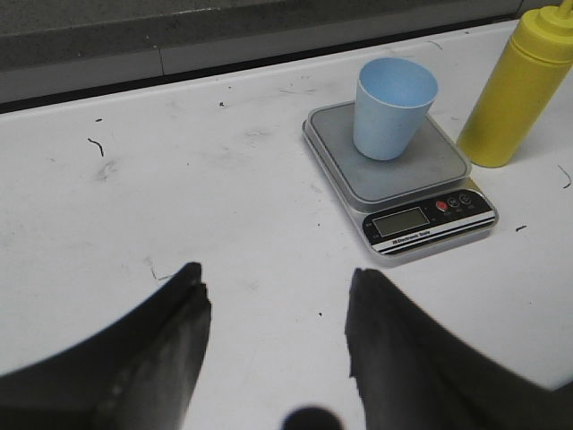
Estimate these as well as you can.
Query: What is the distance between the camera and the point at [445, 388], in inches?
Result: ~2.8 inches
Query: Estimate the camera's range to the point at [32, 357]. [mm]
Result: ~352 millimetres
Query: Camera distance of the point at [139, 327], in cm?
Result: ~8.3 centimetres
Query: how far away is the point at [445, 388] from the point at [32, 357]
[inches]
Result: ~14.8 inches
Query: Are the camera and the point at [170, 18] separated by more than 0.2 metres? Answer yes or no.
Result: yes
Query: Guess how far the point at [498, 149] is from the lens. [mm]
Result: ~499 millimetres
